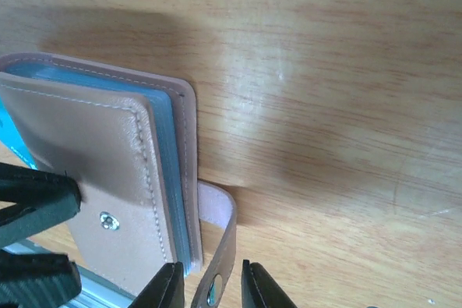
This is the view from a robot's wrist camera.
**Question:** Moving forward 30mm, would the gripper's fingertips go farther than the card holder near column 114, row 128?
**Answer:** Yes

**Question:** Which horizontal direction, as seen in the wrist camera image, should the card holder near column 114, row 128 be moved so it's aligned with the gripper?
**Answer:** Right

